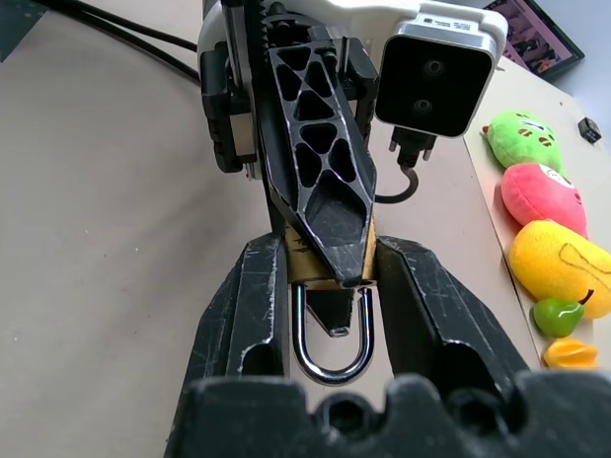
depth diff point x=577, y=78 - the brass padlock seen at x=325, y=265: 68.7 centimetres
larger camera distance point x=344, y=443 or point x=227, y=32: point x=227, y=32
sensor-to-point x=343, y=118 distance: 10.9 centimetres
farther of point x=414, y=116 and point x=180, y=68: point x=180, y=68
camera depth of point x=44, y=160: 19.1 centimetres
